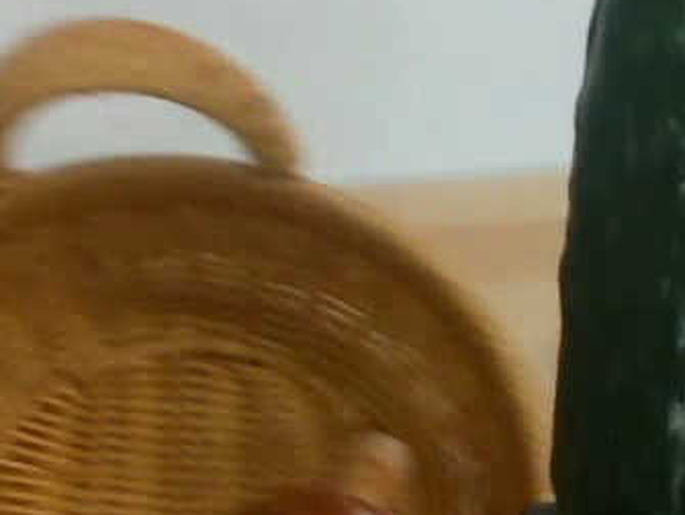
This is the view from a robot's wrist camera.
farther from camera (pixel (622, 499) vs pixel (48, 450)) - Pixel (48, 450)
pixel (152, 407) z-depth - 426 millimeters
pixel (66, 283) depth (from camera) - 425 millimeters
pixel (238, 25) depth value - 519 millimeters
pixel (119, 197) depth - 415 millimeters
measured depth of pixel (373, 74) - 507 millimeters
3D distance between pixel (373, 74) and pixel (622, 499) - 387 millimeters
